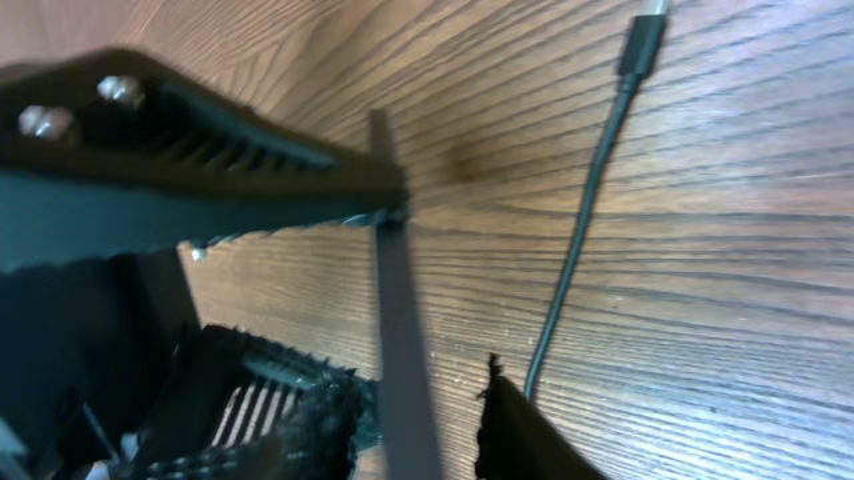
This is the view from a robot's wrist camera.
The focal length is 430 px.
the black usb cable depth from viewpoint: 6.0 inches.
